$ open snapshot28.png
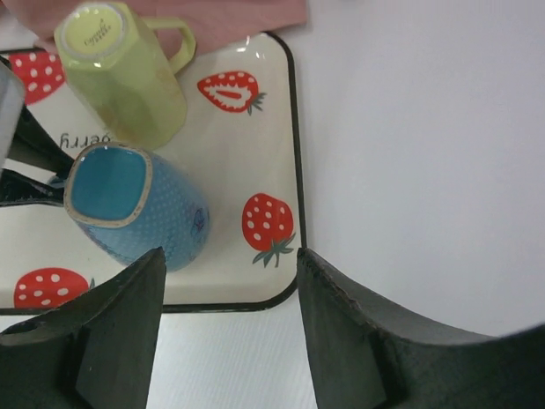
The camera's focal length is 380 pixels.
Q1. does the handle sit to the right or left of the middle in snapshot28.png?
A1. Left

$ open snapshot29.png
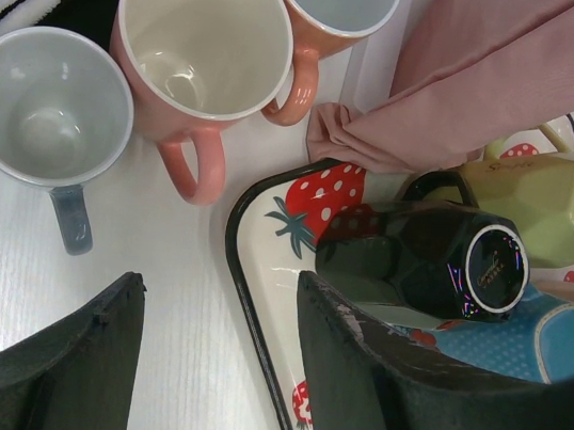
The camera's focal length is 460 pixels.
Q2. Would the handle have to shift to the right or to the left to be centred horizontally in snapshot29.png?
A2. Right

